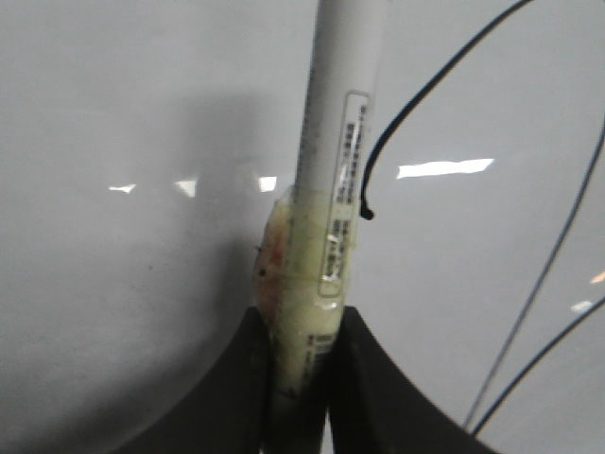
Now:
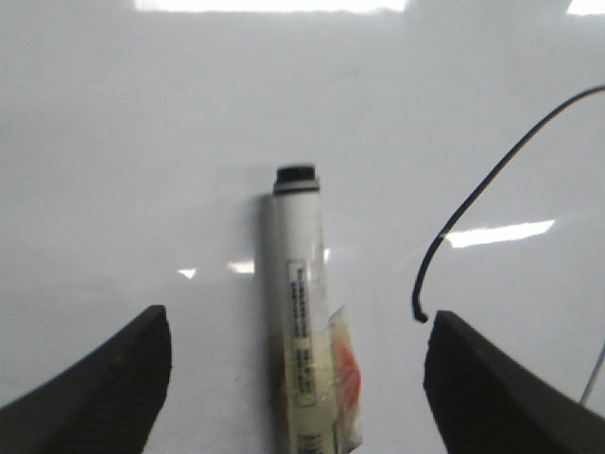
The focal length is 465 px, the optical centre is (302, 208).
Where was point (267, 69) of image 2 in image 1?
out of view
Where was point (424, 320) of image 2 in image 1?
[370, 217]
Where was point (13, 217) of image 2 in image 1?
out of view
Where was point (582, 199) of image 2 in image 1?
[551, 101]
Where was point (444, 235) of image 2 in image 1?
[404, 125]
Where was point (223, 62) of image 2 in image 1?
out of view
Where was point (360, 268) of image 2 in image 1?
hidden
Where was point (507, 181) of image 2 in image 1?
[478, 70]
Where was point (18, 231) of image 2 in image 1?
out of view
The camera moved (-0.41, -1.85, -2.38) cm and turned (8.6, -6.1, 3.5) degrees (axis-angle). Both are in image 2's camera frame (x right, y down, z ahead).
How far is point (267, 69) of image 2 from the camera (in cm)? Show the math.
In image 1: out of view, so can't triangulate
Depth ≈ 16.2 cm
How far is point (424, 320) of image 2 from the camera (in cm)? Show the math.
In image 1: (370, 217)
Lens distortion: small
With the camera's turn undone = (370, 217) rotated by (-8.6, 6.1, -3.5) degrees = (426, 283)
Parallax in y = 283 - 320 = -37 px
Pixels from centre = 283 - 208 = 75 px
Depth = (focal length * move down - pixels from centre * move ahead) / parallax = (465 * (-1.85) - 75 * (-2.38)) / (-37) = (-860.25 - (-178.5)) / (-37) = -681.75 / (-37) = 18.4 cm
